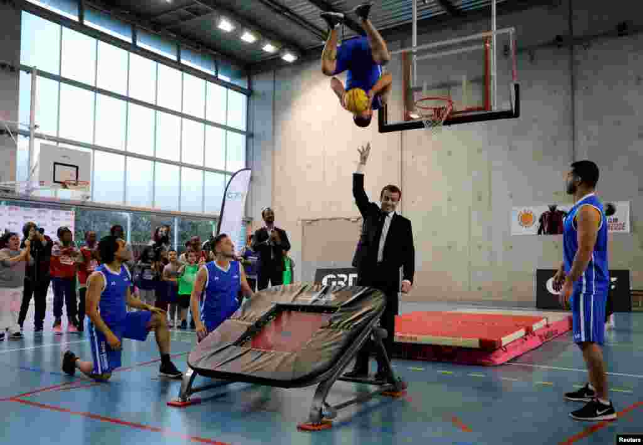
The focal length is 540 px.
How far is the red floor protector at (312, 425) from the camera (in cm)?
339.3
